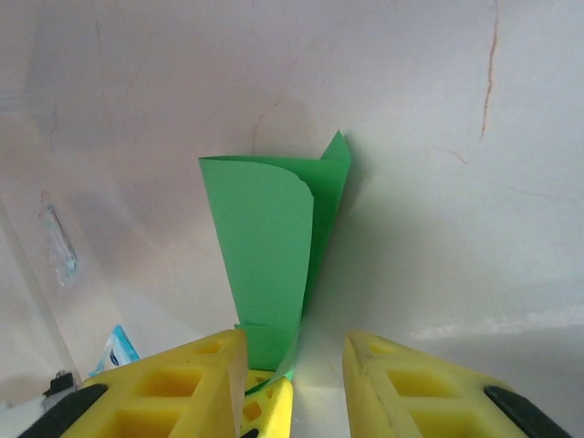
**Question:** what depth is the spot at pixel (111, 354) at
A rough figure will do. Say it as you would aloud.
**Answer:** Forty-three centimetres

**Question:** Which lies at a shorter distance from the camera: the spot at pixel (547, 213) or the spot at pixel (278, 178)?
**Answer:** The spot at pixel (547, 213)

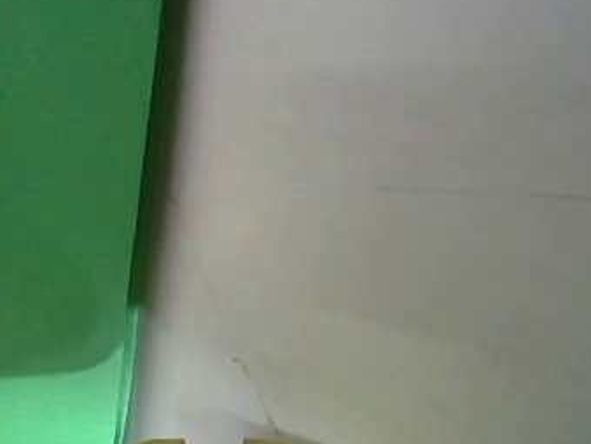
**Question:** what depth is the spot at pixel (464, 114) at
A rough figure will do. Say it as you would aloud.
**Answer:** Five centimetres

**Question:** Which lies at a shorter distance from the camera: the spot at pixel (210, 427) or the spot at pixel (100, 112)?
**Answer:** The spot at pixel (100, 112)

